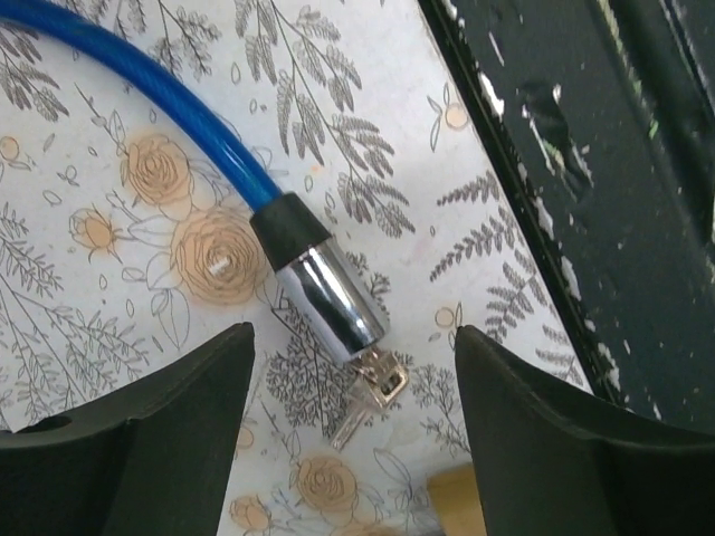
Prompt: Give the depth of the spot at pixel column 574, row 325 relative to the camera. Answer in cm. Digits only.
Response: 17.5

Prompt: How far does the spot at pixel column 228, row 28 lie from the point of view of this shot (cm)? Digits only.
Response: 17.3

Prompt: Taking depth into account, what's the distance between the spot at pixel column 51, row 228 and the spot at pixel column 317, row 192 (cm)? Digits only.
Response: 11.4

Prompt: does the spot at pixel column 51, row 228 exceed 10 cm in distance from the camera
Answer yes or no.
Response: Yes

